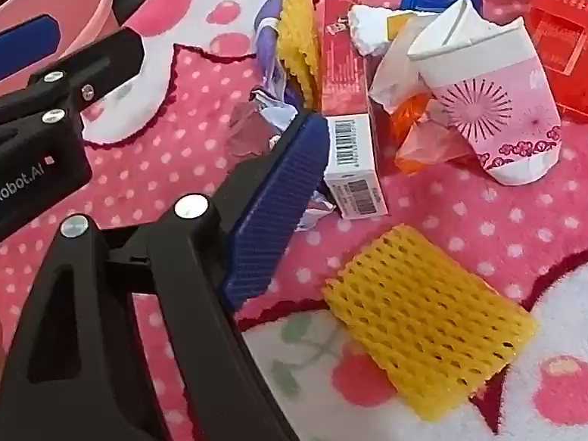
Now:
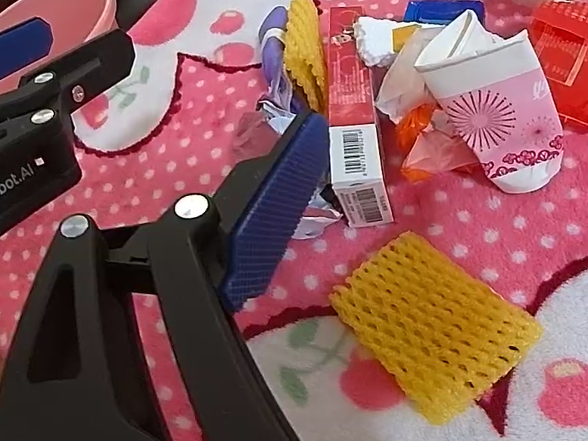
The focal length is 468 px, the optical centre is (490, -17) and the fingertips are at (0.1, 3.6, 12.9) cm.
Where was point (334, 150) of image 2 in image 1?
[329, 143]
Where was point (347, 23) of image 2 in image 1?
[342, 12]
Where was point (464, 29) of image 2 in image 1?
[459, 17]
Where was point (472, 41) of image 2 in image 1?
[467, 28]
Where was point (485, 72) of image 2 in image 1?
[480, 61]
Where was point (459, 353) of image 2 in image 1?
[452, 349]
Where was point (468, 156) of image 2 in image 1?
[463, 147]
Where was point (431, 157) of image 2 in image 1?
[426, 148]
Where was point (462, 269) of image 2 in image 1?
[457, 263]
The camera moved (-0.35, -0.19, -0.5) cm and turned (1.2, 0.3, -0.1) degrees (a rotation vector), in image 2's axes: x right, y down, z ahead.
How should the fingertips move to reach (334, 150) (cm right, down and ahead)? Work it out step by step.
In image 1: (329, 143)
Lens distortion: too large to triangulate
Estimated depth: about 19.7 cm
Right of the camera: about -7.2 cm
Down from the camera: about 7.7 cm
Offset = (right, down, depth) - fingertips = (-7.2, 7.7, 19.7) - (0.1, 3.6, 12.9) = (-7.3, 4.1, 6.8) cm
Between the fingers? no
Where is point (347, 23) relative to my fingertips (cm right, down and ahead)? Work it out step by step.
In image 1: (342, 12)
Lens distortion: small
With the camera's turn undone = (342, 12) rotated by (-1.2, -0.3, 0.1) degrees = (339, 22)
Parallax in x = 339 - 347 = -8 px, too small to triangulate
Estimated depth: about 27.9 cm
Right of the camera: about -8.8 cm
Down from the camera: about 2.5 cm
Offset = (right, down, depth) - fingertips = (-8.8, 2.5, 27.9) - (0.1, 3.6, 12.9) = (-8.9, -1.1, 15.0) cm
Between the fingers? no
